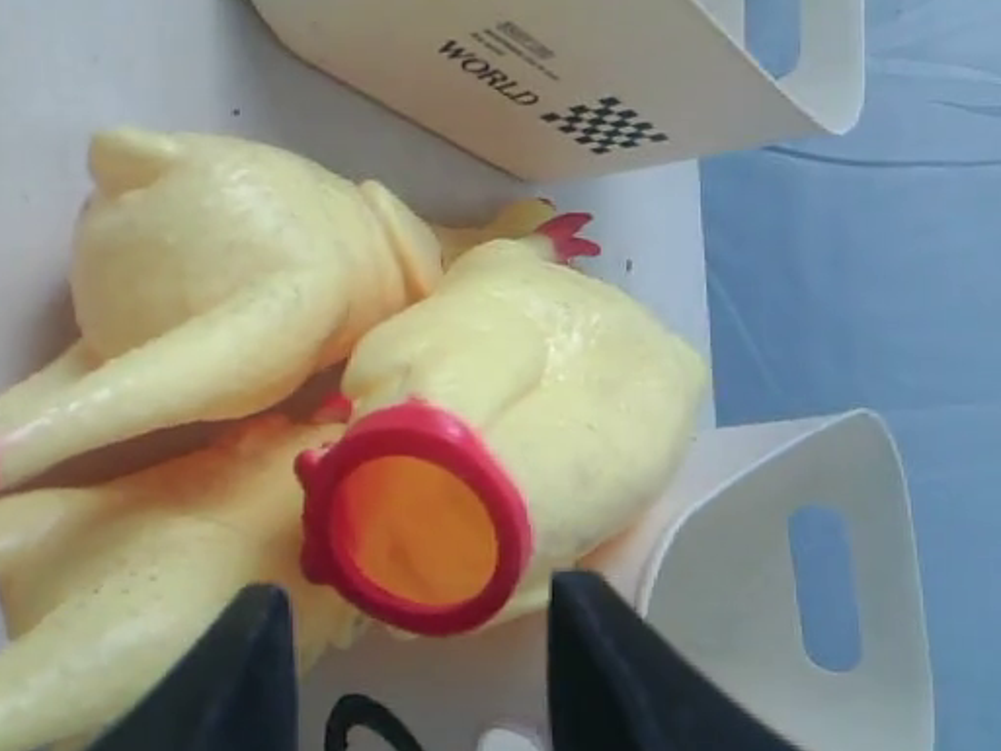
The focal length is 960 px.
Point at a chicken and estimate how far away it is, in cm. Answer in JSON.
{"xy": [525, 402], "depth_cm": 20.8}
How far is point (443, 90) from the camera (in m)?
0.363
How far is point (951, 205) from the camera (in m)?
0.639
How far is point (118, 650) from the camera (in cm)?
19.6
